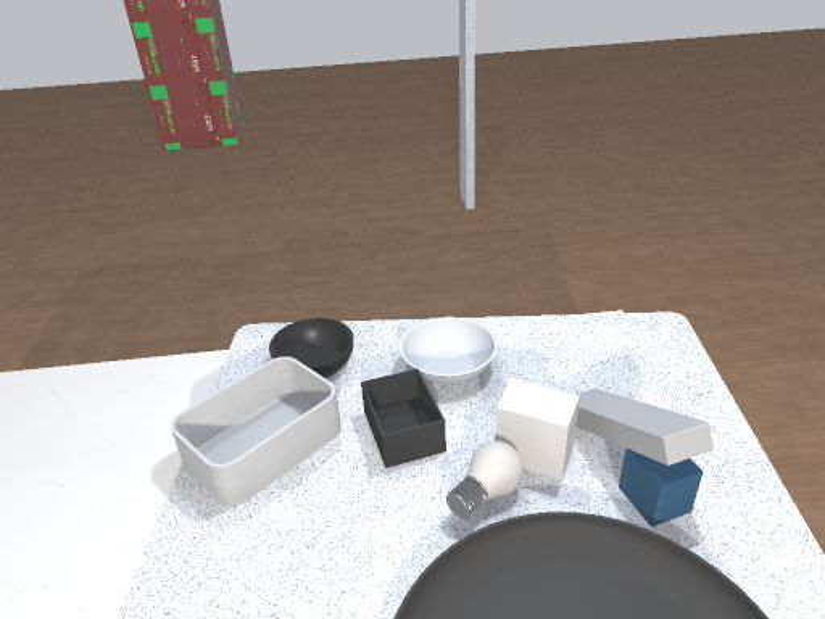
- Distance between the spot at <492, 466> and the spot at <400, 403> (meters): 0.157
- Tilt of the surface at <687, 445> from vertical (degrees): 29
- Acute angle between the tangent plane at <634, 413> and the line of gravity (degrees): 61
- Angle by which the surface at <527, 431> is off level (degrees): 90
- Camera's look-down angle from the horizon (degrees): 34
